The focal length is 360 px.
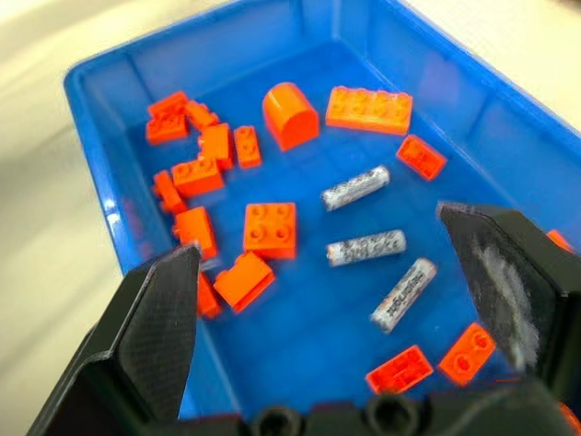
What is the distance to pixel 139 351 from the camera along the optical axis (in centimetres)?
6.4

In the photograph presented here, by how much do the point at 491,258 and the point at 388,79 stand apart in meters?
0.23

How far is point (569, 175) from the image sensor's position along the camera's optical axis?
0.18m

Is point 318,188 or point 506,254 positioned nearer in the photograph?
point 506,254

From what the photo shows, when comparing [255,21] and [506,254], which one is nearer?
[506,254]

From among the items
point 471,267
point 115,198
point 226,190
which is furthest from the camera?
point 226,190

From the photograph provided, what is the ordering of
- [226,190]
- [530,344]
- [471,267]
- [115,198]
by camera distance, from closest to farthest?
[530,344], [471,267], [115,198], [226,190]

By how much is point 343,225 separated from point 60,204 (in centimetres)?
20.3

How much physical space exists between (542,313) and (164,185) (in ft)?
0.72

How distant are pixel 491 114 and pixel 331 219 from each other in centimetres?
11.1

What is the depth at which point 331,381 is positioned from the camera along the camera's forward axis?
0.18 m

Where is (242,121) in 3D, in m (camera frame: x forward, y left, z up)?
(0.267, 0.035, 0.071)

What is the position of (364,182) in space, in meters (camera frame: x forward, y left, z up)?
(0.228, -0.046, 0.022)

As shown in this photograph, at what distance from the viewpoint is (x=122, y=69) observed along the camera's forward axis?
10.15 inches

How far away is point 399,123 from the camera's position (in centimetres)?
25.1

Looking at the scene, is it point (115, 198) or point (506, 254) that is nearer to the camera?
point (506, 254)

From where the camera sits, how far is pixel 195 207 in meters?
0.24

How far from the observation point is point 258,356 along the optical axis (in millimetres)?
187

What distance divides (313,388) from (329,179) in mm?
126

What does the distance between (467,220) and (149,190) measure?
212 millimetres

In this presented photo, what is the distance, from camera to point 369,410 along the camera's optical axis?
0.05 metres

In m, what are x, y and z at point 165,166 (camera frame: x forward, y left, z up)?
(0.260, 0.090, 0.037)

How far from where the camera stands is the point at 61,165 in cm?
27.5
